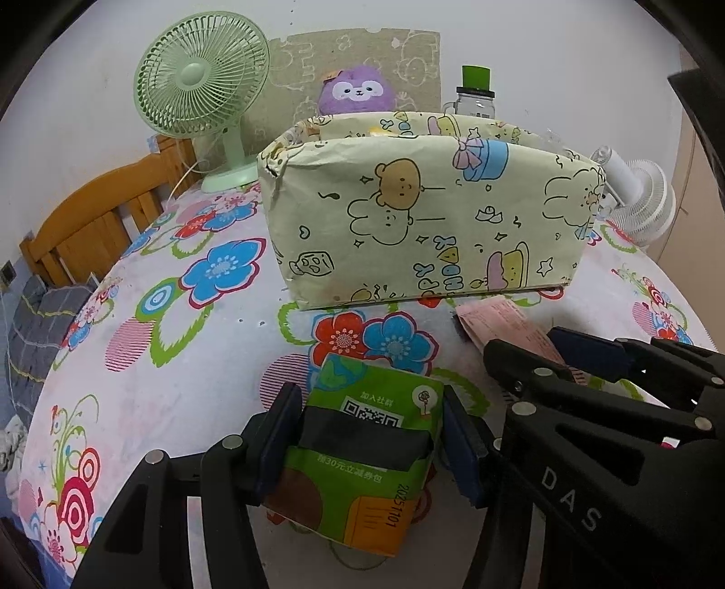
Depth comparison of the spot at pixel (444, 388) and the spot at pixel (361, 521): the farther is the spot at pixel (444, 388).
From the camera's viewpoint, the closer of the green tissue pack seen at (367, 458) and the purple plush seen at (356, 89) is the green tissue pack.
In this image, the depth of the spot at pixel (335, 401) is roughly 10.1 centimeters.
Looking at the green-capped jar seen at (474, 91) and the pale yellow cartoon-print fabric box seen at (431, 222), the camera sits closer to the pale yellow cartoon-print fabric box.
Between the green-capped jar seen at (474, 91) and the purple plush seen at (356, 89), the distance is 20.8 centimeters.
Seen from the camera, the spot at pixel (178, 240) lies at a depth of 27.1 centimeters.
